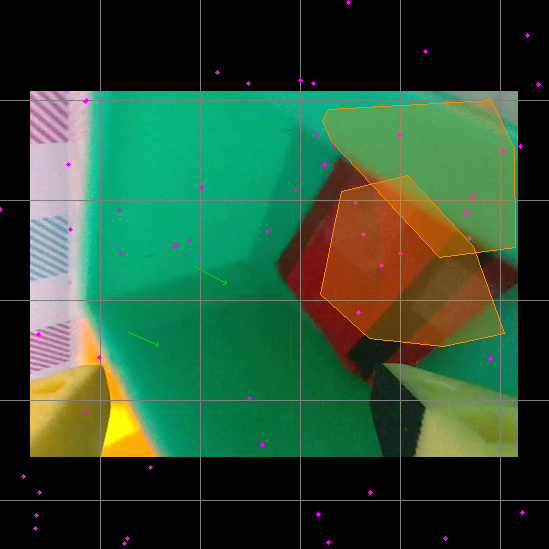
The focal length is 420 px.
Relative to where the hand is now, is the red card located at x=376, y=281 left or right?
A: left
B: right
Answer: B
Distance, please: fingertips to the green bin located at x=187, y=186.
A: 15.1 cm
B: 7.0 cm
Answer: B
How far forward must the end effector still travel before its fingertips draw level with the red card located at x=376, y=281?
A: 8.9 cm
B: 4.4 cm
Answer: B
